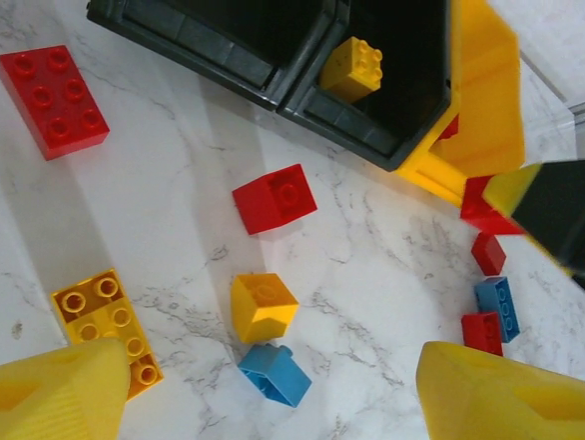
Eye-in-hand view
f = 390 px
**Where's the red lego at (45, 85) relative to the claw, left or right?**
left

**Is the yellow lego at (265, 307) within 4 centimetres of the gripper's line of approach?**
no

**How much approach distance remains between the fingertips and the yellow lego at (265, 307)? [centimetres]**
11.1

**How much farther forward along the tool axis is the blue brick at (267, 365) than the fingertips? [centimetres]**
9.4

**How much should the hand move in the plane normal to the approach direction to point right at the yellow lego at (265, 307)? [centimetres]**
left by 0.5, down by 7.5

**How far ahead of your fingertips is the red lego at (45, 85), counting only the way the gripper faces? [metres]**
0.130

